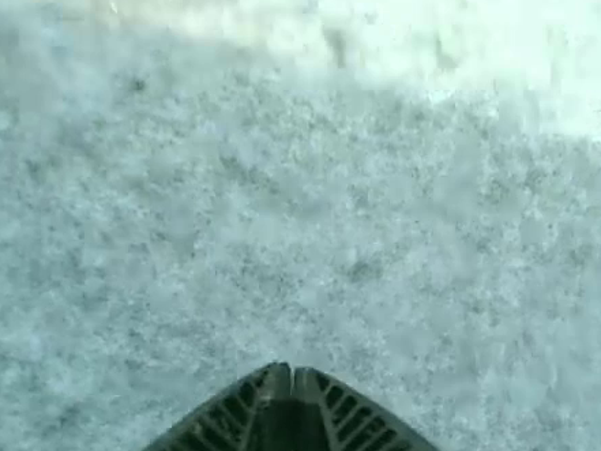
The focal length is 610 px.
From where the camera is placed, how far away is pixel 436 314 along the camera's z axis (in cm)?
16.1

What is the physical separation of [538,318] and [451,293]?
26 millimetres

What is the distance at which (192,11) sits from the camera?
0.568 feet

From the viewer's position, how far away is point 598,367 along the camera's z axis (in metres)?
0.163

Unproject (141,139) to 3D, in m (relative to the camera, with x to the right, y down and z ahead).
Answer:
(-0.041, -0.022, 0.162)

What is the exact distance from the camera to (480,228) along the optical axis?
17.0 cm

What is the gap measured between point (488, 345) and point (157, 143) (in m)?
0.102

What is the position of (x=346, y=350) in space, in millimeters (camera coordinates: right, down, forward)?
(12, 32, 155)

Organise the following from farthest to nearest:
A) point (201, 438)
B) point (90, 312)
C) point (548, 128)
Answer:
1. point (548, 128)
2. point (90, 312)
3. point (201, 438)

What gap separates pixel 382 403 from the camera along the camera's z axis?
15.3cm

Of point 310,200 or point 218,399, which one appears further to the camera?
point 310,200

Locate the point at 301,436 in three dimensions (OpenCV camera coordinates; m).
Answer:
(0.000, 0.040, 0.113)

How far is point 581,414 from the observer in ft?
0.518

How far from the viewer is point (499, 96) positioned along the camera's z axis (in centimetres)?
18.2

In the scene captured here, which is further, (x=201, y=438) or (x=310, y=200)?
(x=310, y=200)

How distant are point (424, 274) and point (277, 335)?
4.3 centimetres

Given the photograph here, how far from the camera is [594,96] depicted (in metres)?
0.187

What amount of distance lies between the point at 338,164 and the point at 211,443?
0.295 feet

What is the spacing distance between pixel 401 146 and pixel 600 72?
0.071 metres

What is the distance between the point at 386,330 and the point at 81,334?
7.5 cm

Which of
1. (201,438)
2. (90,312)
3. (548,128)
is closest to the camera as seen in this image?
(201,438)

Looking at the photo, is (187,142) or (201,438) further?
(187,142)

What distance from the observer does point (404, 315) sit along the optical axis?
16.0 cm
